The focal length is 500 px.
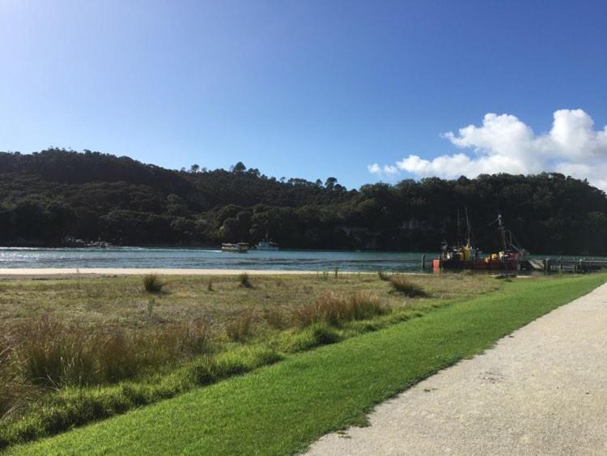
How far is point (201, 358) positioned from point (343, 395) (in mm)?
3758

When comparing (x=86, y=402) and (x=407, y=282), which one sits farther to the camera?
(x=407, y=282)

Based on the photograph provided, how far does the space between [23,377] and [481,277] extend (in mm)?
38819

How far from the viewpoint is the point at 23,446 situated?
4.93 m

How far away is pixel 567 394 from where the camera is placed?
6191 mm

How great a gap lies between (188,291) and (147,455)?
1959 cm

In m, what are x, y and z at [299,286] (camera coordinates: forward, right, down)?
(27.84, -0.25, 3.26)

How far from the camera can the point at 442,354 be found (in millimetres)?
8539

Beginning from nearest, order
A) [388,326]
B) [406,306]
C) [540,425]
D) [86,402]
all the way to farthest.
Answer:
[540,425], [86,402], [388,326], [406,306]

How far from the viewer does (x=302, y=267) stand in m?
58.7

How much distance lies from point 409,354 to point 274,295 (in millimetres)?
14728

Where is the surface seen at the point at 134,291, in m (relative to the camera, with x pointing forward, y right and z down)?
(22.62, -7.67, 2.87)

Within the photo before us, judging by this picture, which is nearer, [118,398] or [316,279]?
[118,398]

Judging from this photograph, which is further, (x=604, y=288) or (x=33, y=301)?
(x=604, y=288)

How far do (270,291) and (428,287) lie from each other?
8939 mm

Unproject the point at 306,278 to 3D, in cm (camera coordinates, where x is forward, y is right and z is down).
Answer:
(3550, 20, 358)

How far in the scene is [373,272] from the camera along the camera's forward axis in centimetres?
4819

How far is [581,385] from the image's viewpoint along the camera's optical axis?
21.5ft

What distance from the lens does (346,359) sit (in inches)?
330

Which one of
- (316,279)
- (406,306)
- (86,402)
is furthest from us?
(316,279)

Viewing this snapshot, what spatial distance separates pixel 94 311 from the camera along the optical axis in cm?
1590

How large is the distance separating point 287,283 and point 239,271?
17613 millimetres

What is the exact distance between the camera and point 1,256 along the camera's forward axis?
234ft
